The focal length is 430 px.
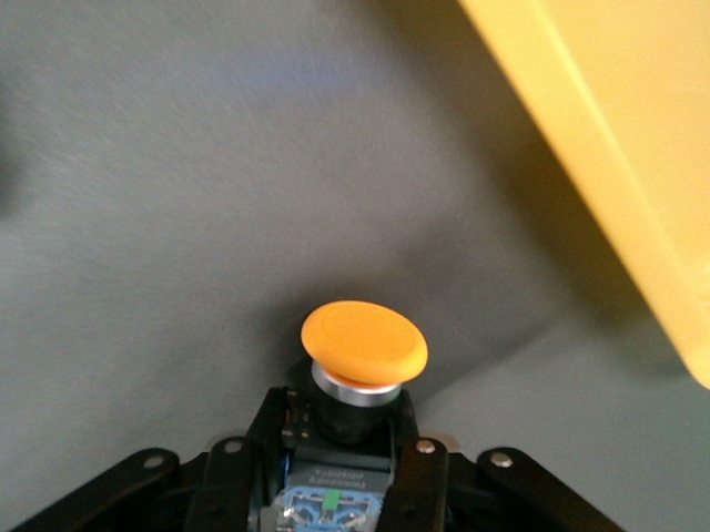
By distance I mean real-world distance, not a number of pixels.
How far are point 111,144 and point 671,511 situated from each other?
1.041 feet

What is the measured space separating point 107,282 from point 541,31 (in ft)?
0.477

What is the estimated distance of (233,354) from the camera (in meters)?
0.157

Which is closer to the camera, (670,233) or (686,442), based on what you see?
(670,233)

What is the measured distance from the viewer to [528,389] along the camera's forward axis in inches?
7.27

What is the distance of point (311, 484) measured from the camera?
13.8 centimetres

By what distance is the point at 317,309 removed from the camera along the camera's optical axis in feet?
0.475

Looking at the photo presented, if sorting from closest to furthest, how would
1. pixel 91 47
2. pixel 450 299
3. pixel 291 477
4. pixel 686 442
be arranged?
pixel 91 47
pixel 291 477
pixel 450 299
pixel 686 442

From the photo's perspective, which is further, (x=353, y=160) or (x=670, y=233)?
(x=670, y=233)

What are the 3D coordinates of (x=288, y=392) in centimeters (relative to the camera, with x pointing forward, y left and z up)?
(15.1, 2.4, -4.4)

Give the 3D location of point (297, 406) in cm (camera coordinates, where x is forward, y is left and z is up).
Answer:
(14.6, 2.1, -4.7)

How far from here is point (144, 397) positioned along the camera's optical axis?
0.517 feet

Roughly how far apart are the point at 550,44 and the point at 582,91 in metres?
0.015

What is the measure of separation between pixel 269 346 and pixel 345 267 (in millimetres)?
41

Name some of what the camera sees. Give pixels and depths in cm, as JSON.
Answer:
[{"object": "orange-capped button", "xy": [363, 345], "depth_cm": 13.4}]

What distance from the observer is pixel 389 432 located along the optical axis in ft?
0.457

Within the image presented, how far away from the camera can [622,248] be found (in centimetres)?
12.9

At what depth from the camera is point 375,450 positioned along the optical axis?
0.137 m
